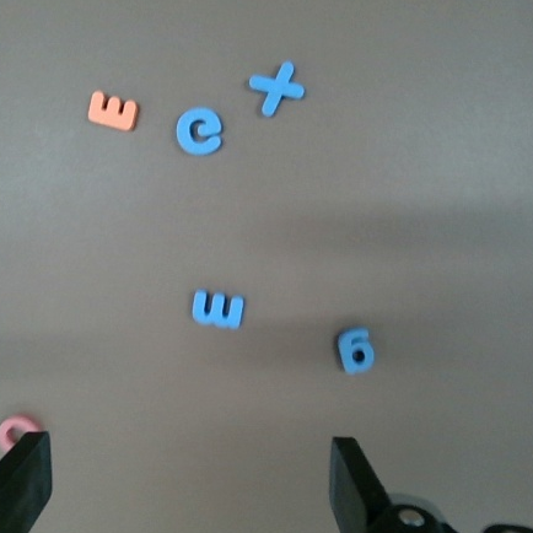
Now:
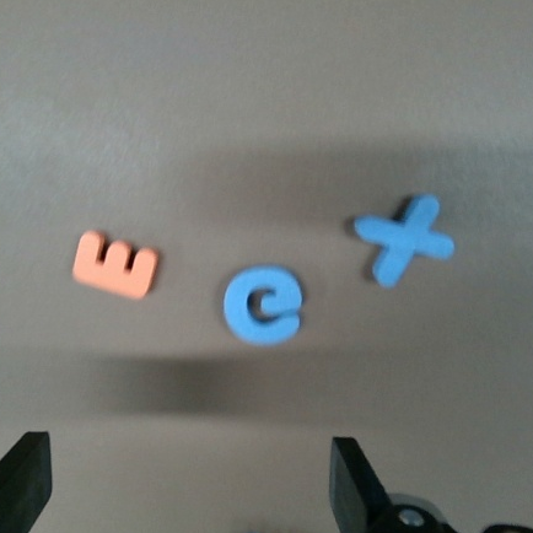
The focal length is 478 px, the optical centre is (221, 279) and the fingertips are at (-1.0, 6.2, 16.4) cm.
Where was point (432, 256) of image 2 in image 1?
[292, 96]
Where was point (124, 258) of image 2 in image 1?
[118, 106]
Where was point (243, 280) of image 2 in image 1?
[186, 116]
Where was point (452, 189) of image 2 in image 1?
[300, 57]
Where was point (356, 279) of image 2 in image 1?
[252, 115]
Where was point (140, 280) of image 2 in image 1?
[128, 118]
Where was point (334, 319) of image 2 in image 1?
[241, 140]
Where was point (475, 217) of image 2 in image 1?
[316, 74]
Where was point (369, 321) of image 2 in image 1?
[261, 140]
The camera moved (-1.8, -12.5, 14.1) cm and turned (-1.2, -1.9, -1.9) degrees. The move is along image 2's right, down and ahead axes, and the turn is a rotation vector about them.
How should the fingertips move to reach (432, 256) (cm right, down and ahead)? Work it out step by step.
Match in image 1: (292, 96)
Lens distortion: small
Corrected for the turn = (292, 96) rotated by (1.2, 1.9, 1.9) degrees = (315, 86)
Disparity in y = 86 - 256 = -170 px
Pixels from centre = 86 - 279 = -193 px
Depth = (focal length * move down - pixels from centre * move ahead) / disparity = (478 * (-12.5) - (-193) * 14.1) / (-170) = (-5975 - (-2721.3)) / (-170) = -3253.7 / (-170) = 19.1 cm
Right of the camera = (x - centre x) * depth / focal length = (432 - 221) * 19.1 / 478 = 8.4 cm
Down from the camera = (y - centre y) * depth / focal length = (256 - 279) * 19.1 / 478 = -0.9 cm
Offset = (right, down, depth) - fingertips = (8.4, -0.9, 19.1) - (-1.0, 6.2, 16.4) = (9.4, -7.1, 2.7) cm
Is that point where the fingertips would close? no
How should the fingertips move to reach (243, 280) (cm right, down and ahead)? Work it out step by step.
Match in image 1: (186, 116)
Lens distortion: small
Corrected for the turn = (186, 116) rotated by (1.2, 1.9, 1.9) degrees = (207, 104)
Disparity in y = 104 - 280 = -176 px
Pixels from centre = 104 - 279 = -175 px
Depth = (focal length * move down - pixels from centre * move ahead) / disparity = (478 * (-12.5) - (-175) * 14.1) / (-176) = (-5975 - (-2467.5)) / (-176) = -3507.5 / (-176) = 19.9 cm
Right of the camera = (x - centre x) * depth / focal length = (243 - 221) * 19.9 / 478 = 0.9 cm
Down from the camera = (y - centre y) * depth / focal length = (280 - 279) * 19.9 / 478 = 0.0 cm
Offset = (right, down, depth) - fingertips = (0.9, 0.0, 19.9) - (-1.0, 6.2, 16.4) = (1.9, -6.2, 3.5) cm
Is that point where the fingertips would close? no
